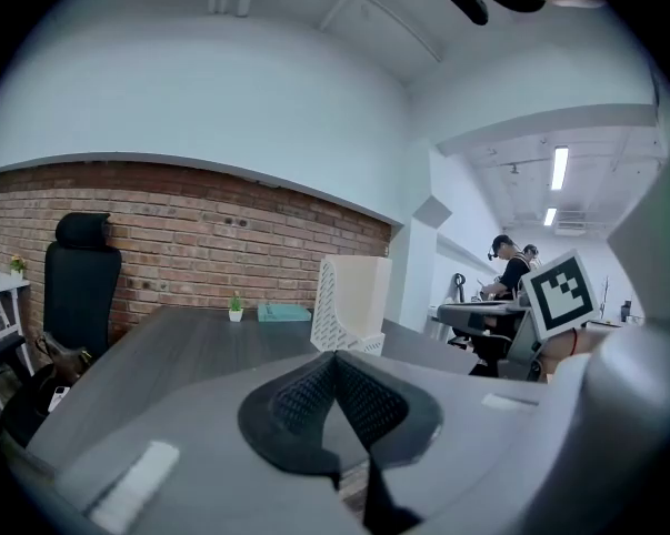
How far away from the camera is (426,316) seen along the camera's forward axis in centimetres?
137.8

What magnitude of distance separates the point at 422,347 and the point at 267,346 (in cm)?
61.5

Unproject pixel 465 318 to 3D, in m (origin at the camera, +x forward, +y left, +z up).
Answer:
(0.157, -0.148, -0.057)

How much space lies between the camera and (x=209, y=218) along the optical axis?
68.9 centimetres

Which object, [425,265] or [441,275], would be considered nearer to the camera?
[425,265]

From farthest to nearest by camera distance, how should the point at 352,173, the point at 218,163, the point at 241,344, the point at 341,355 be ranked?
1. the point at 352,173
2. the point at 218,163
3. the point at 241,344
4. the point at 341,355

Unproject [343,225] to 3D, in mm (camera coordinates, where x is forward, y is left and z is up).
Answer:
(1090, -58, 277)

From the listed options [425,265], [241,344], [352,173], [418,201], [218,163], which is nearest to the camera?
[241,344]

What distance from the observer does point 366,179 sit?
3.279ft

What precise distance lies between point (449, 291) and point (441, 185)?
156.8 centimetres

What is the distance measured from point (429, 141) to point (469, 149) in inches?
16.20

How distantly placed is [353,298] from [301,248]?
61.0 centimetres

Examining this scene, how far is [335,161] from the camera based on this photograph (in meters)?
0.87

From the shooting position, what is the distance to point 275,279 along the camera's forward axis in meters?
0.88

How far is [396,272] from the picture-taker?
126.7 centimetres

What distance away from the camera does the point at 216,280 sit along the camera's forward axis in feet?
2.38

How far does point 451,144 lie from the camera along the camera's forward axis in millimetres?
1069

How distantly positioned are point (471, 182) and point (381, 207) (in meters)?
2.62

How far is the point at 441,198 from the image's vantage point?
1.11 meters

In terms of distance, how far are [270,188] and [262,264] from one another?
1.363ft

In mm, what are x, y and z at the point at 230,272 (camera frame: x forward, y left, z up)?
(760, 521, -23)

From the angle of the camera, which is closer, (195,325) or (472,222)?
(195,325)

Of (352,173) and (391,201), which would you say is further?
(391,201)
